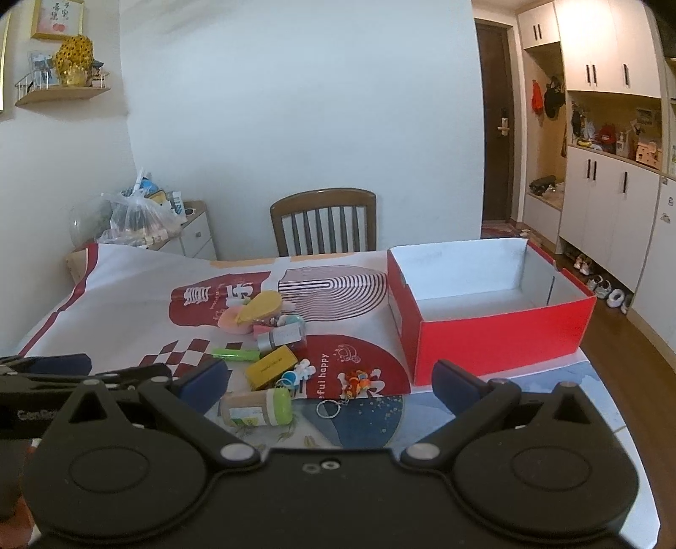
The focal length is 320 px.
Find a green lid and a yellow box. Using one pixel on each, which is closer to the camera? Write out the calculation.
Green lid: at (282, 407), depth ≈ 33.6 cm
Yellow box: at (271, 366), depth ≈ 40.3 cm
Comparison: 33.6 < 40.3
Closer: green lid
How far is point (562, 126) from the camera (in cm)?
203.9
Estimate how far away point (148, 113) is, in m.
1.115
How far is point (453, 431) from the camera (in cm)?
6.2
